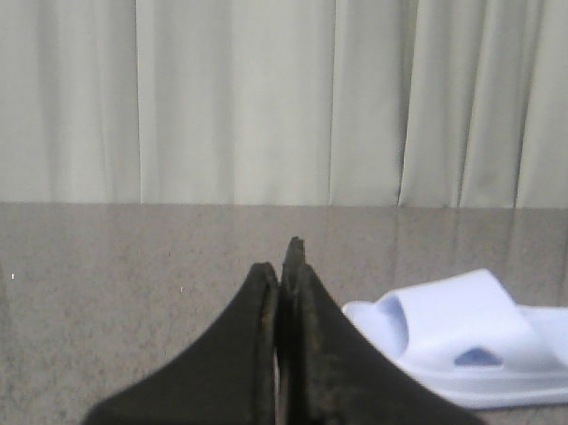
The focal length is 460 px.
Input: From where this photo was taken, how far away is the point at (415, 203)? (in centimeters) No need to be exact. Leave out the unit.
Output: 78
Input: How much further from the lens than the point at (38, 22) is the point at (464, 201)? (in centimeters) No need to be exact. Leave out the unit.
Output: 10
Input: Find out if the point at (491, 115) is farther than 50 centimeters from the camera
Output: Yes.
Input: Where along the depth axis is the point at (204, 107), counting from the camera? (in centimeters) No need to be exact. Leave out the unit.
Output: 72
